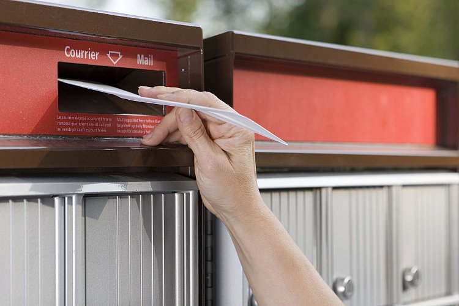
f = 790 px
[request] From this vantage point, how far off is the corrugated metal panel at x=425, y=240? Report lengths in cm.
[reply] About 119.2 cm
[request] Give an estimate of the overall length of the corrugated metal panel at x=425, y=240. Report lengths in cm.
[reply] About 16.8 cm
[request] Let me know the length of the white envelope. Report lengths in cm.
[reply] About 23.4 cm
[request] How far is the red painted panel at x=334, y=108 from me, looking through this camera? Report lengths in cm.
[reply] About 110.5 cm
